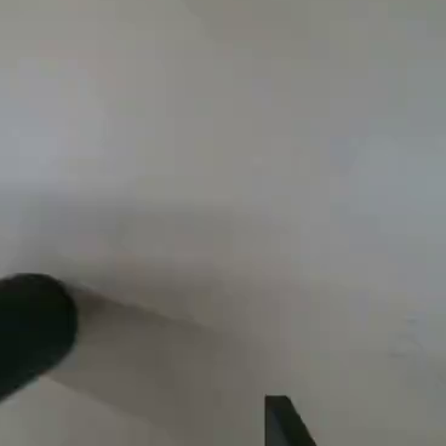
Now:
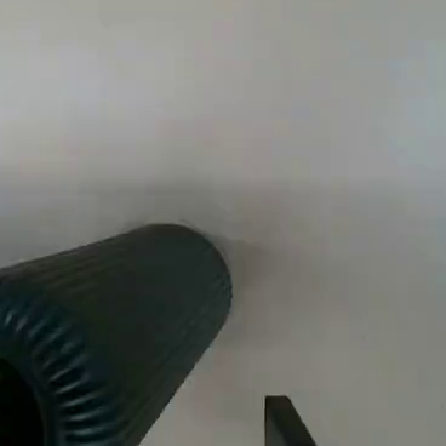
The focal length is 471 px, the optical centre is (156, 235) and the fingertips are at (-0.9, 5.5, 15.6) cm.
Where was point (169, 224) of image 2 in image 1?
[35, 274]
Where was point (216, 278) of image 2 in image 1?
[59, 327]
